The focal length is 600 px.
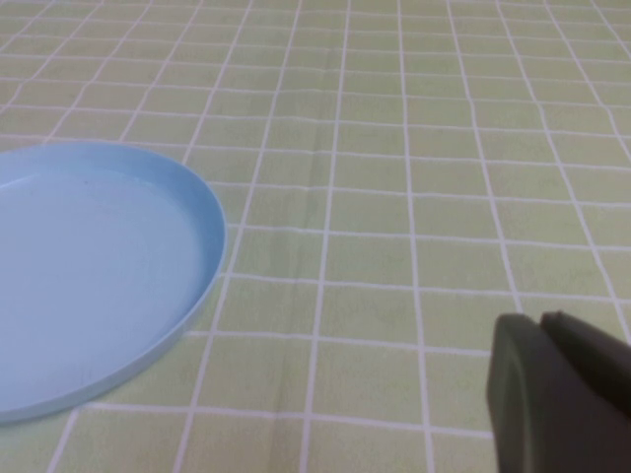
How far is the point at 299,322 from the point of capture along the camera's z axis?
298mm

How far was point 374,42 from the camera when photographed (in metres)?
0.54

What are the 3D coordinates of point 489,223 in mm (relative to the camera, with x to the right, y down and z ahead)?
(105, -16, 357)

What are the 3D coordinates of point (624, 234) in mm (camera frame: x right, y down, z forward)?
(181, -9, 351)

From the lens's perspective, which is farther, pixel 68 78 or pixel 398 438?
pixel 68 78

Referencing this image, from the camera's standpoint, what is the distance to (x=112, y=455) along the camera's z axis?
24.6 cm

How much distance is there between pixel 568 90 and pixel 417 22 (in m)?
0.17

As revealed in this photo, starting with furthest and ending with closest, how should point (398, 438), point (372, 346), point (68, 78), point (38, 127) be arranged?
point (68, 78), point (38, 127), point (372, 346), point (398, 438)

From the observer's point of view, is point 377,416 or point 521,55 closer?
point 377,416

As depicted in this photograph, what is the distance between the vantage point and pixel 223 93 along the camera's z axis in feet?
1.55

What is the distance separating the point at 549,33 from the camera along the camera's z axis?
55.9 centimetres

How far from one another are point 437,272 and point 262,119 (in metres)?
0.19

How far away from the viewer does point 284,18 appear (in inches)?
23.01

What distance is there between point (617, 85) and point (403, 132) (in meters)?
0.19

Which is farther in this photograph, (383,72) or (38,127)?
(383,72)

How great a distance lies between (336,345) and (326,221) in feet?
0.31

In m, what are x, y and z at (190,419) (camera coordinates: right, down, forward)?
(-0.053, 0.073, 0.258)

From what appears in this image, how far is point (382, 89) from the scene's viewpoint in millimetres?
478

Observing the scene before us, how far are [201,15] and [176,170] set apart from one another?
11.51 inches

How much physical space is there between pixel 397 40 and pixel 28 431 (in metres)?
0.44

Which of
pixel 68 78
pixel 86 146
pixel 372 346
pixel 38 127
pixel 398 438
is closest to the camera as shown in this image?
pixel 398 438

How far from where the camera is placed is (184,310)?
0.984 feet

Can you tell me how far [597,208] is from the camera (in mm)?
369
